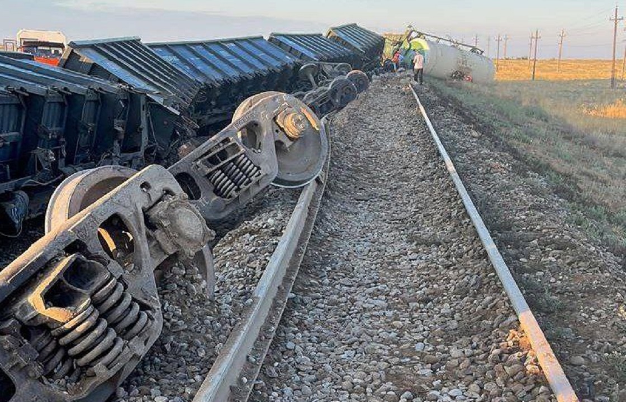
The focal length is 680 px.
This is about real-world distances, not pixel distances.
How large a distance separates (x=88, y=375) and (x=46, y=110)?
14.7ft

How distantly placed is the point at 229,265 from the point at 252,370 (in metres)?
2.01

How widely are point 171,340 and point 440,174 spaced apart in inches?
265

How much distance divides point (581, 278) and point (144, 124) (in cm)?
599

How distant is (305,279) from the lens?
6.32 m

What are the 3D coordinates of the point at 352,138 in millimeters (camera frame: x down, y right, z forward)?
(-1408, 890, 15406)

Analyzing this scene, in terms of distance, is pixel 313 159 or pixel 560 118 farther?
pixel 560 118

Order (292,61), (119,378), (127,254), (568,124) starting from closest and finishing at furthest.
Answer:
1. (119,378)
2. (127,254)
3. (292,61)
4. (568,124)

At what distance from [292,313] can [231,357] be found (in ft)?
4.56

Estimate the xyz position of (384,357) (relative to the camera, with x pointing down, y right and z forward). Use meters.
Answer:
(1.13, 0.52, 4.92)

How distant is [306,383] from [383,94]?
74.8ft

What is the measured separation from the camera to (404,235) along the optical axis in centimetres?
789

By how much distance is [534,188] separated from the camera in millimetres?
9852

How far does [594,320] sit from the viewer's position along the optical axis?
525 centimetres

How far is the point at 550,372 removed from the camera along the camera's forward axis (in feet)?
13.3

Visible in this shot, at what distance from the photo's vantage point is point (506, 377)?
434 cm

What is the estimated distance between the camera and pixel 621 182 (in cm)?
1360

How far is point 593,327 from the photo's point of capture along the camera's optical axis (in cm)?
514

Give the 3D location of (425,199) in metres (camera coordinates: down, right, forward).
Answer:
(-0.02, 1.55, 9.41)

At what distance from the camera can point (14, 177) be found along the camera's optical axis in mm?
7312

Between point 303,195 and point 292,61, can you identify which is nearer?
point 303,195

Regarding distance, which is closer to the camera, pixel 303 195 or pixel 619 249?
pixel 619 249

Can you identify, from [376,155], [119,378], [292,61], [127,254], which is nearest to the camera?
[119,378]
